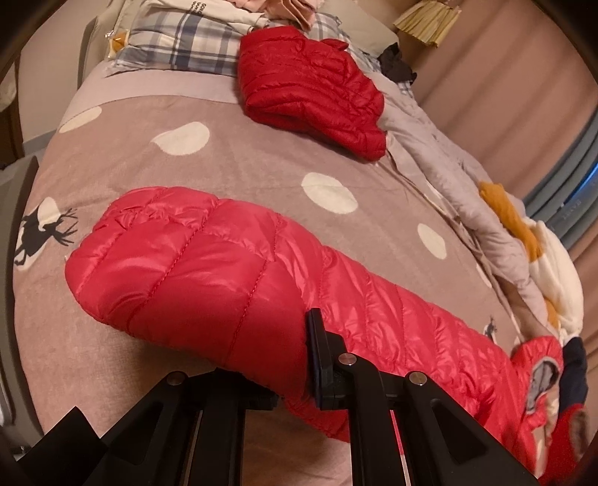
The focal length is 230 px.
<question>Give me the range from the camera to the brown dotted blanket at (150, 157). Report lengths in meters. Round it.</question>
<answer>0.17m</answer>
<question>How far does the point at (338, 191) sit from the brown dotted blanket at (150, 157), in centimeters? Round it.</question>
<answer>20cm</answer>
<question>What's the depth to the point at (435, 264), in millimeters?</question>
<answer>271mm</answer>
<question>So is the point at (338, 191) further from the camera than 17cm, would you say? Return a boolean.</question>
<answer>true</answer>
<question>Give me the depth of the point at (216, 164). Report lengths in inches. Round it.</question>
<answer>8in</answer>
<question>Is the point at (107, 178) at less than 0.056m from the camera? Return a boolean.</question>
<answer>false</answer>
